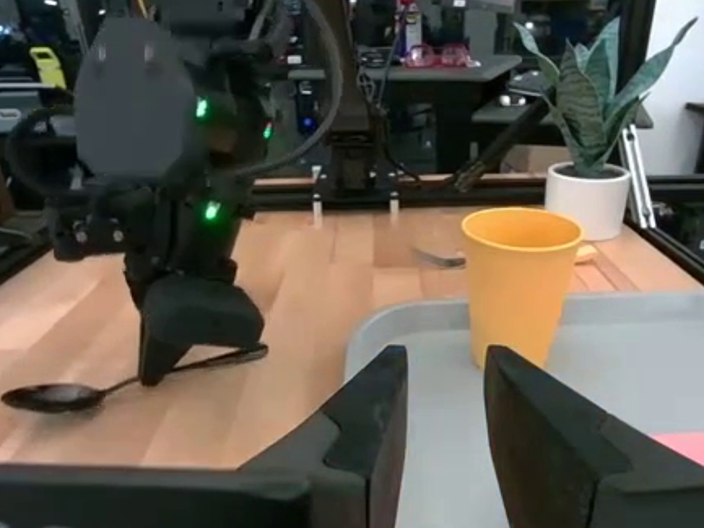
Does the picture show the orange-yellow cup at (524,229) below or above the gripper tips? In the picture, the orange-yellow cup at (524,229) is above the gripper tips.
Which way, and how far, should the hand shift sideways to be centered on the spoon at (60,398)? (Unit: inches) To line the gripper up with the spoon at (60,398), it needs to move 9.5 in to the left.
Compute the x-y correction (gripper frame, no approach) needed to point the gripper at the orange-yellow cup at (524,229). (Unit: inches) In the gripper's frame, pointing the fingers straight at the orange-yellow cup at (524,229) calls for a shift of 3.3 in to the right and 1.8 in down.
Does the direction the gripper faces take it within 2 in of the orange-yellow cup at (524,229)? No
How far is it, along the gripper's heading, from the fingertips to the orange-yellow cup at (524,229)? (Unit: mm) Only counting the approach direction, the orange-yellow cup at (524,229) is forward of the fingertip plane by 285 mm.
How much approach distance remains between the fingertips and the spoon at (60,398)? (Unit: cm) In the gripper's forward direction, the gap from the tips to the spoon at (60,398) measures 21.2 cm.
